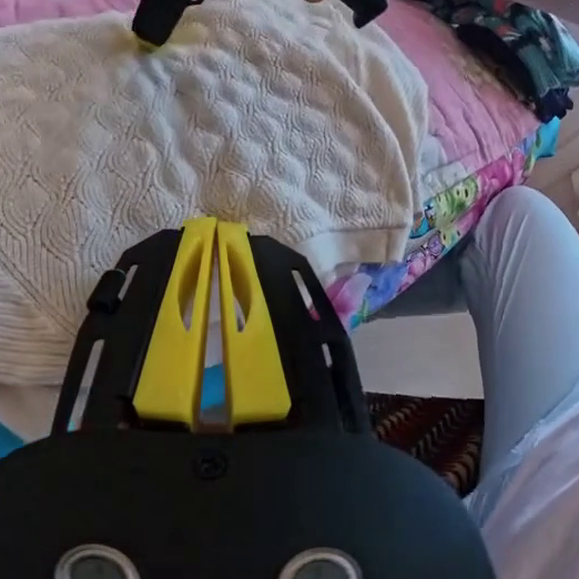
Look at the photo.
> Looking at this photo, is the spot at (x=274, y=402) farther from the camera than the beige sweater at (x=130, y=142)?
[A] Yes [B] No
[B]
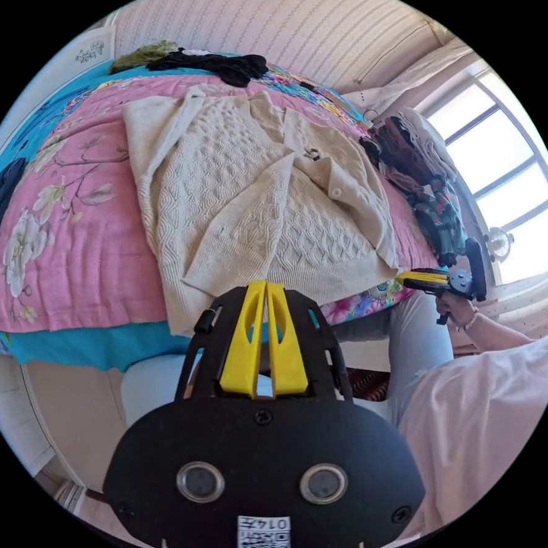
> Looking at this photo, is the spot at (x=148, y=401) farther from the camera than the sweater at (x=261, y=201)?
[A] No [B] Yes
[A]
